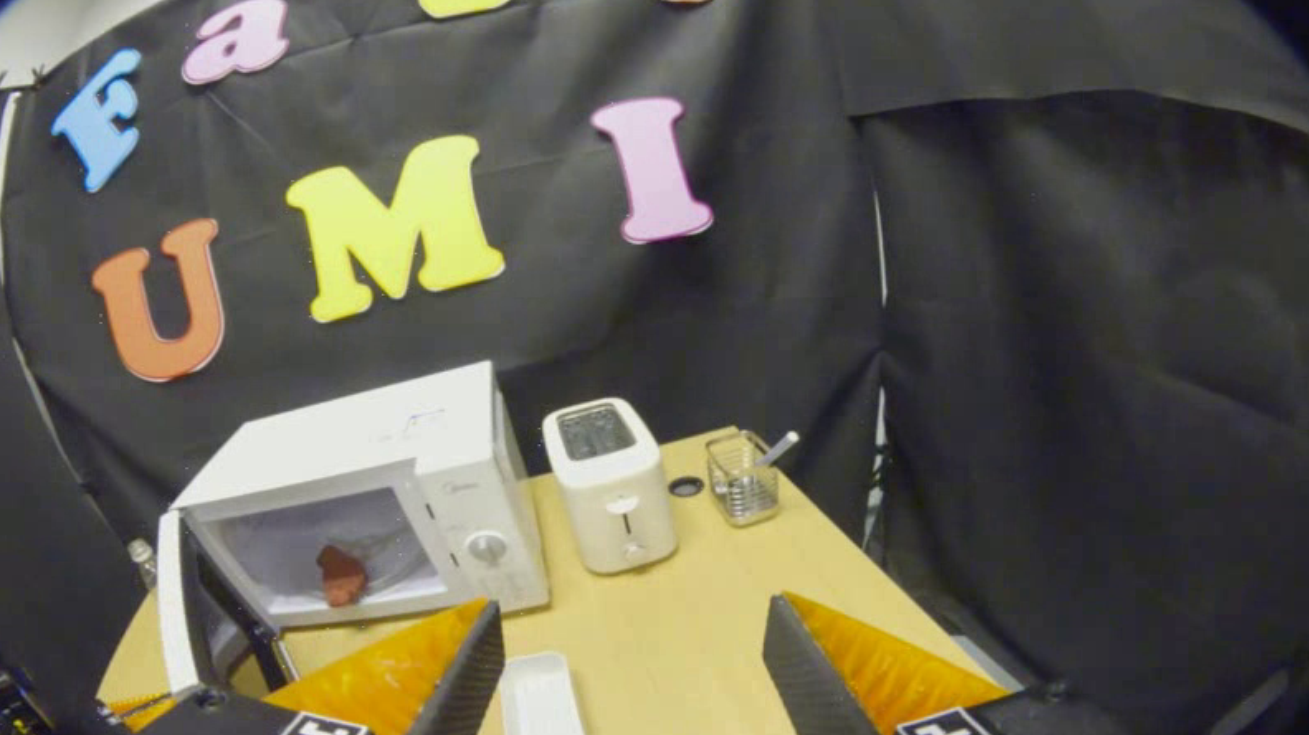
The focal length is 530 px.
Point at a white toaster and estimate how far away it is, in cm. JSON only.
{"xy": [602, 450], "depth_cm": 62.8}
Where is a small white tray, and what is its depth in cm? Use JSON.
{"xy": [544, 730], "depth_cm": 39.4}
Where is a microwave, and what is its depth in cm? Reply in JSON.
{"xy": [376, 474], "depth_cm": 48.1}
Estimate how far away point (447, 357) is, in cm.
89.8
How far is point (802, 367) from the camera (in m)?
1.000
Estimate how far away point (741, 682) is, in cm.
42.7
